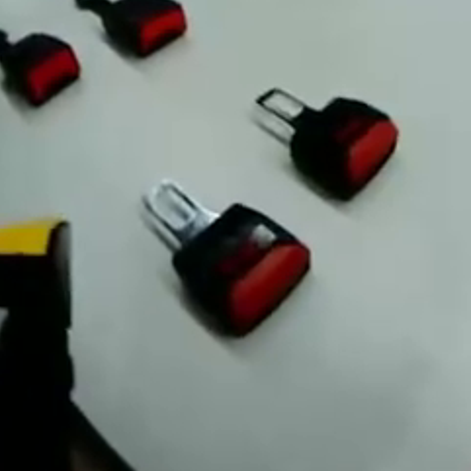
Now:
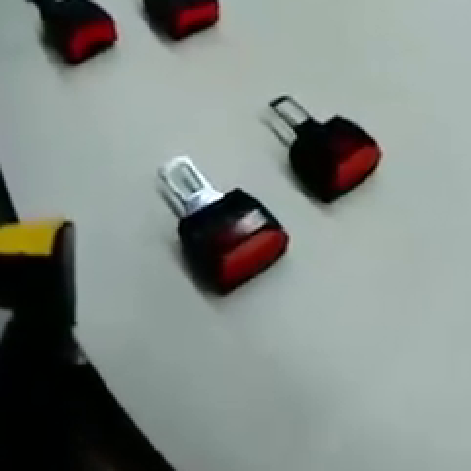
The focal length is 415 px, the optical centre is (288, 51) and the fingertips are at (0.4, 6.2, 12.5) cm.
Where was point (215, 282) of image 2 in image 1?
[228, 321]
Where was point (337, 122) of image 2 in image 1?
[338, 104]
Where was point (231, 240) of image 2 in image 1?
[238, 267]
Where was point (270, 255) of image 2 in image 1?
[290, 276]
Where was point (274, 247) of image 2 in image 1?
[293, 266]
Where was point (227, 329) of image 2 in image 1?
[249, 369]
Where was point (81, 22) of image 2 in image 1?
[37, 58]
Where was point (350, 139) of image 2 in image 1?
[357, 121]
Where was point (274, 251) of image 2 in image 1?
[294, 271]
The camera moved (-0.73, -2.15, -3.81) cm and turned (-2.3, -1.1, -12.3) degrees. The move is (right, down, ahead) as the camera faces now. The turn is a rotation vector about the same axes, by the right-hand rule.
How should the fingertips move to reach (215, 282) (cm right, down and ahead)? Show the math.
Match in image 1: (228, 321)
Lens distortion: too large to triangulate
Depth by eye: about 19.0 cm
Right of the camera: about -3.8 cm
Down from the camera: about 12.0 cm
Offset = (right, down, depth) - fingertips = (-3.8, 12.0, 19.0) - (0.4, 6.2, 12.5) = (-4.2, 5.8, 6.5) cm
Would closing now pinch that exact spot? no
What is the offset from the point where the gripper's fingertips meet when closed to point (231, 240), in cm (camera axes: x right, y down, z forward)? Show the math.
Match in image 1: (238, 267)
Lens distortion: too large to triangulate
Depth by eye: about 19.6 cm
Right of the camera: about -2.9 cm
Down from the camera: about 9.7 cm
Offset = (right, down, depth) - fingertips = (-2.9, 9.7, 19.6) - (0.4, 6.2, 12.5) = (-3.3, 3.5, 7.1) cm
Would closing now pinch that exact spot? no
